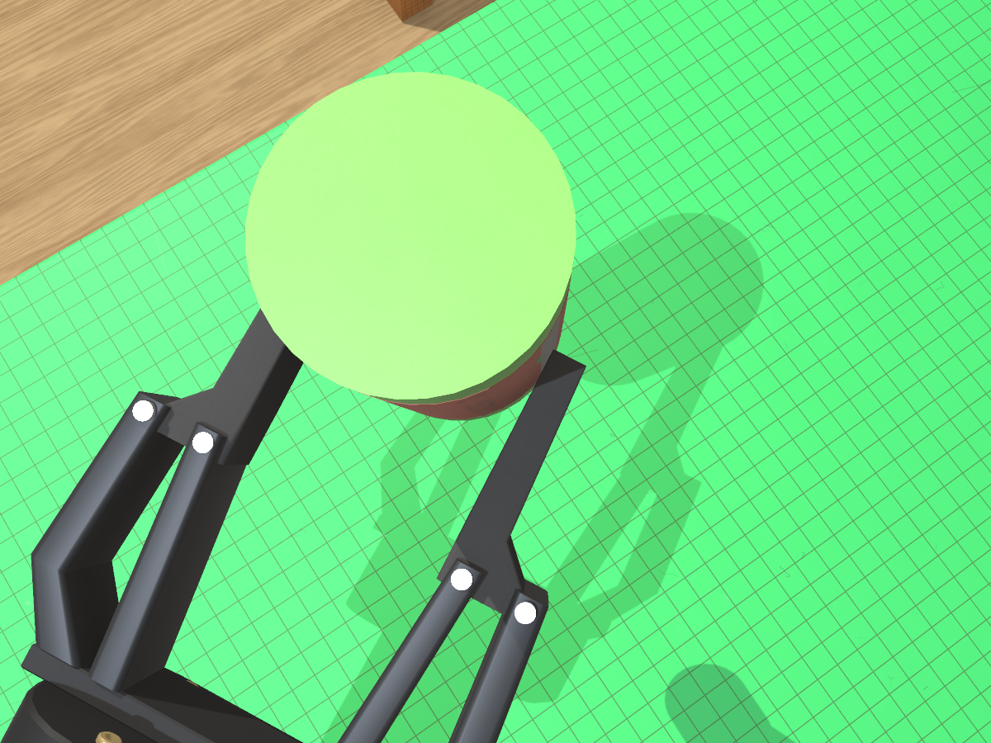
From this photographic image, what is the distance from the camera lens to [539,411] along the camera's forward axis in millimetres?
208

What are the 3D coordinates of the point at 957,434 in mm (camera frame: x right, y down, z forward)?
(209, 29, 437)

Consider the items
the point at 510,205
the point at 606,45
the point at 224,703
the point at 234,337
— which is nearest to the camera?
the point at 510,205

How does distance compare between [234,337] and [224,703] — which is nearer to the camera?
[224,703]

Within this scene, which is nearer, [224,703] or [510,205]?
[510,205]

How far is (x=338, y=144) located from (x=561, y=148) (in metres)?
0.32

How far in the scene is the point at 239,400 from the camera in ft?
0.69

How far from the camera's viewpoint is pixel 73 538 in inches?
8.20

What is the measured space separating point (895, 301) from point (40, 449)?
0.39 meters

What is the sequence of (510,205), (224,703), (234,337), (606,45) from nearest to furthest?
(510,205), (224,703), (234,337), (606,45)

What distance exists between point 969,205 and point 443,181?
0.39 metres

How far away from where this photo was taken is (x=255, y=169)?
1.492ft

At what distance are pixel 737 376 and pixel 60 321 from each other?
30.7 centimetres

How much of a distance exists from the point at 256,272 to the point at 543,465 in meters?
0.29

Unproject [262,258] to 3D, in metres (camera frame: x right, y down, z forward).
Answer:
(-0.037, -0.018, 0.153)

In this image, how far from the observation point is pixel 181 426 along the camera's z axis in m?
0.21

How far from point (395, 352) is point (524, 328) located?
0.02 meters

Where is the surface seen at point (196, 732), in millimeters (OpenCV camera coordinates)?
(-64, 77, 205)

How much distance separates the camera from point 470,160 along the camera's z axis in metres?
0.15

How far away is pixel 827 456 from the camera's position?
0.43 metres

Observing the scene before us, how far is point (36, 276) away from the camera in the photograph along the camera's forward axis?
1.442 feet

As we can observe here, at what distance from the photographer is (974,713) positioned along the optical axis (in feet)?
1.34

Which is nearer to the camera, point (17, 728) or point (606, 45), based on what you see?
point (17, 728)
